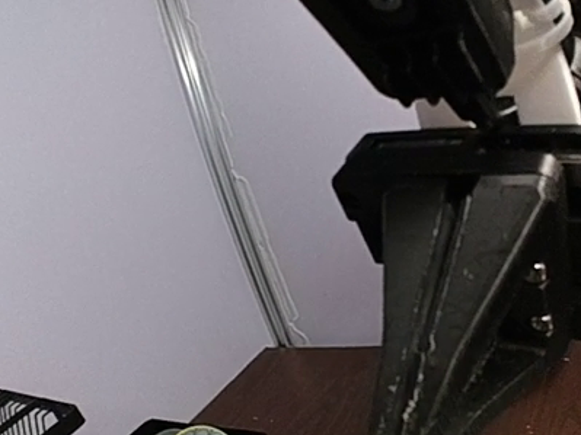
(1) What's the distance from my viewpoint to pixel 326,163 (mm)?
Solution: 850
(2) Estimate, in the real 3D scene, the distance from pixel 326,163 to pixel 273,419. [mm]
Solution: 439
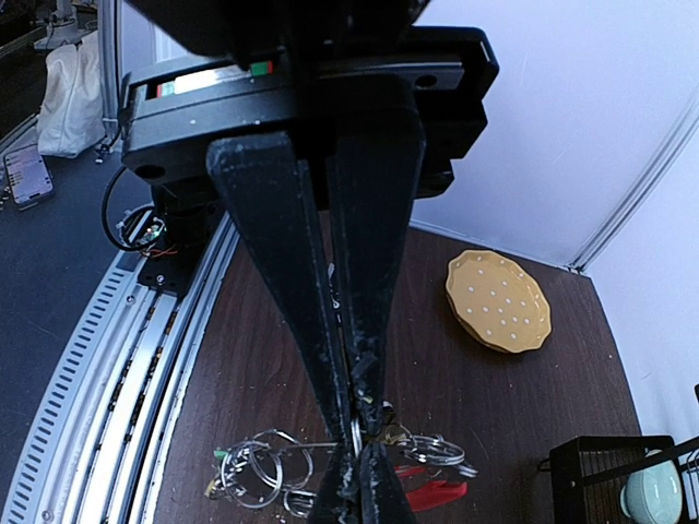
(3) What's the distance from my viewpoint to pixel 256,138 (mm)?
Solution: 72
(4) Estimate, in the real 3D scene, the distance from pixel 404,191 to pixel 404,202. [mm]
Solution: 2
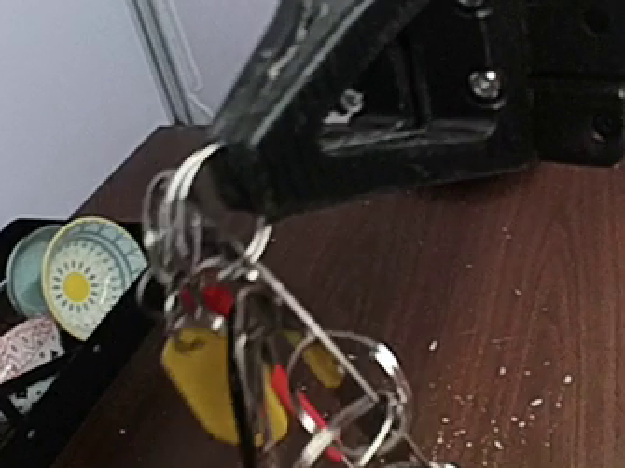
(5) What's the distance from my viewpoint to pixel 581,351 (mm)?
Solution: 472
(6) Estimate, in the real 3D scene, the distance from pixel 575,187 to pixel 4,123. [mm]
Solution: 676
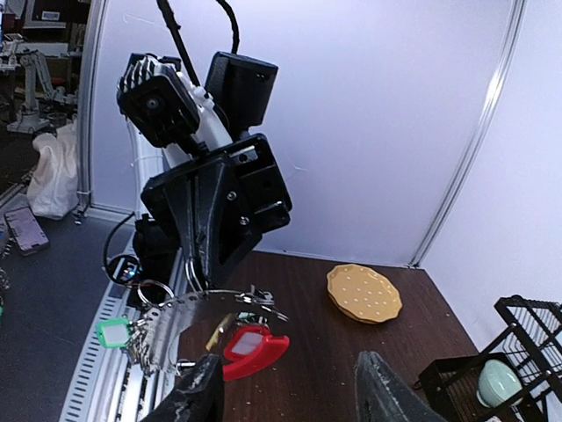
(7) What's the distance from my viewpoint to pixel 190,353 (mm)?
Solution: 437
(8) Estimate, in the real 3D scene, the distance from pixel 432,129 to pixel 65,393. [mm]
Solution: 964
